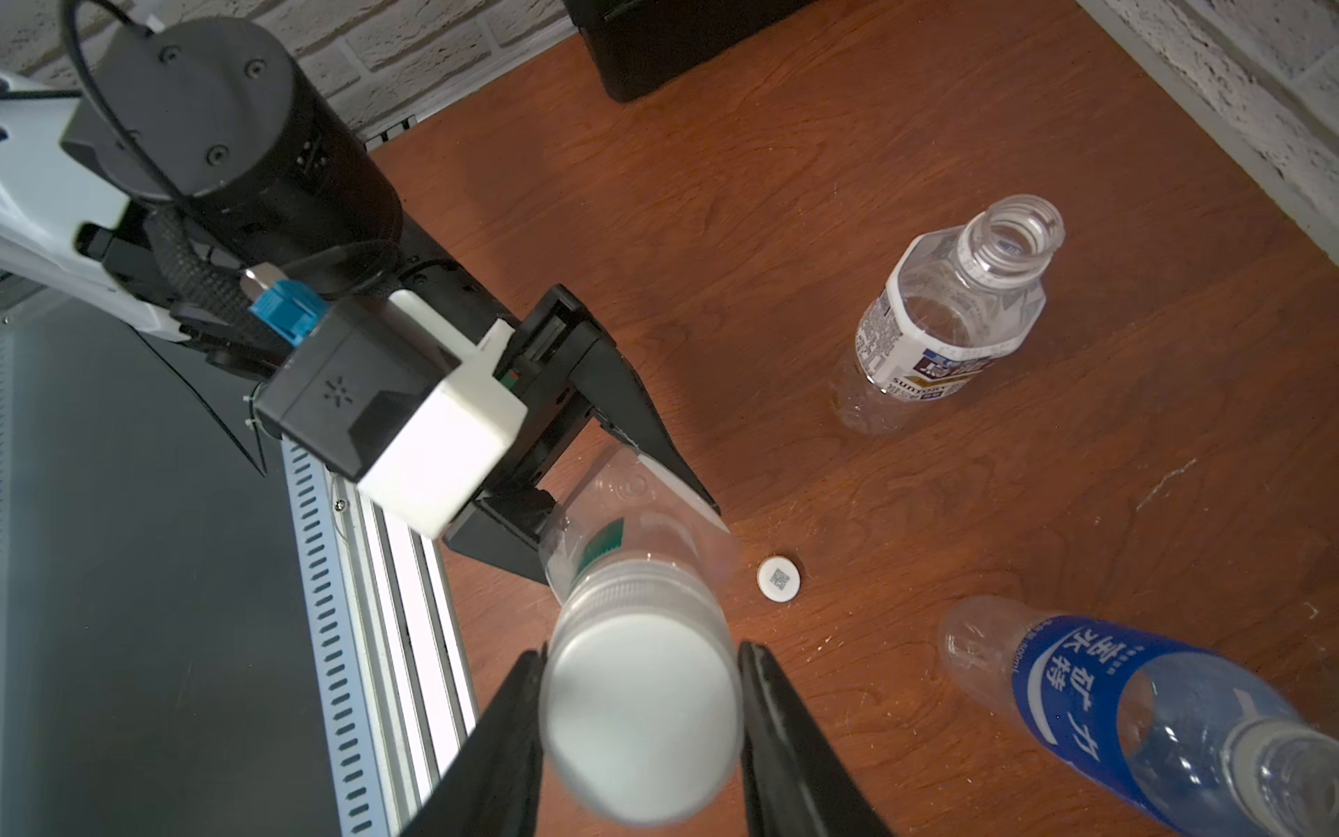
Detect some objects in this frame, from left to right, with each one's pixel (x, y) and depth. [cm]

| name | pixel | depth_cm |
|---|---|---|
| small white bottle cap | [778, 577] | 34.5 |
| clear open plastic bottle | [959, 300] | 19.8 |

